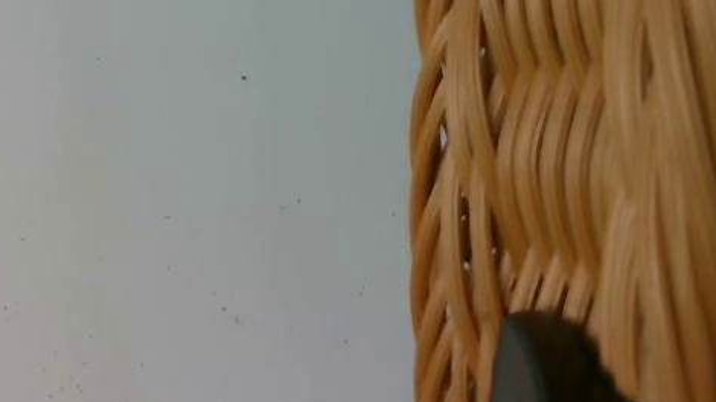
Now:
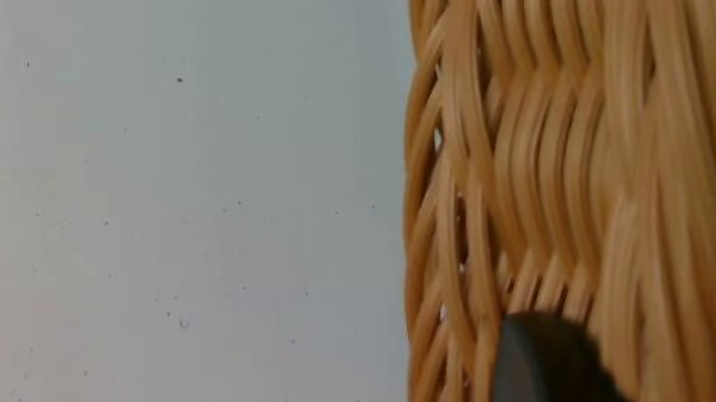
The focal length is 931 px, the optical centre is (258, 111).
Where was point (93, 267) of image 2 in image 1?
[149, 260]
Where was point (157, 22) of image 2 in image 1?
[218, 22]
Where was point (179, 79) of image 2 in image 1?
[241, 78]
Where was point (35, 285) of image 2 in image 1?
[93, 275]
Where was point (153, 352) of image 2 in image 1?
[204, 346]
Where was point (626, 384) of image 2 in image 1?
on the gripper
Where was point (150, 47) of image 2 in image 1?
[210, 47]
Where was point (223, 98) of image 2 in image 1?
[280, 99]
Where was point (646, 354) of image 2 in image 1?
on the gripper
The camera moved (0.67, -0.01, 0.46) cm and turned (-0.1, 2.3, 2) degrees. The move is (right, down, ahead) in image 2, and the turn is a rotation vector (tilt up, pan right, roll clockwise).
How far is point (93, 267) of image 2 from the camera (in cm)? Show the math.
Match in image 1: (149, 260)
Lens distortion: small
Without the rotation = (149, 260) rotated by (0.1, -2.3, -2) degrees = (116, 264)
Disparity in x = 116 - 93 = 23 px
Pixels from centre = 116 - 258 = -142 px
Depth = (focal length × move right - pixels from centre × move ahead) / disparity = (931 × 0.67 - (-142) × 0.46) / 23 = (623.77 - (-65.32)) / 23 = 689.09 / 23 = 30.0 cm
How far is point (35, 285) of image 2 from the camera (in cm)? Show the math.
Match in image 1: (93, 275)
Lens distortion: small
Without the rotation = (93, 275) rotated by (0.1, -2.3, -2) degrees = (60, 281)
Disparity in x = 60 - 35 = 25 px
Pixels from centre = 60 - 258 = -198 px
Depth = (focal length × move right - pixels from centre × move ahead) / disparity = (931 × 0.67 - (-198) × 0.46) / 25 = (623.77 - (-91.08)) / 25 = 714.85 / 25 = 28.6 cm
